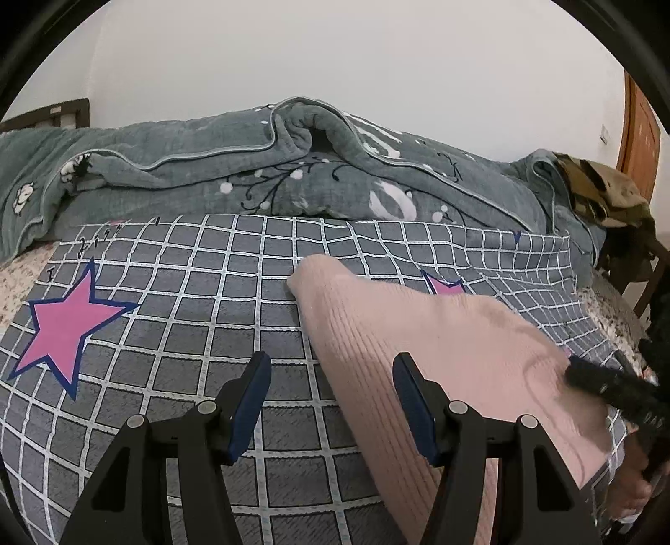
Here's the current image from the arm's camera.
When the spot at pixel (303, 245) and the checked grey sheet at (188, 293) are compared by camera distance, the farther is the spot at pixel (303, 245).
When the spot at pixel (440, 326) and the spot at pixel (128, 277) are compared by camera distance, the farther is the spot at pixel (128, 277).
When the spot at pixel (152, 412) and the spot at pixel (447, 95) are compared by camera distance, the farther is the spot at pixel (447, 95).
When the spot at pixel (502, 340) and the spot at pixel (204, 142) are compared by camera distance, the farther is the spot at pixel (204, 142).
The 3D distance between the spot at pixel (128, 277) and the checked grey sheet at (188, 293) comes to 8.6 cm.
The segment joining the spot at pixel (447, 95) and the spot at pixel (303, 245) has a length of 71.7 cm.
Straight-line distance, the spot at pixel (204, 142) to the spot at pixel (502, 340): 48.2 cm.
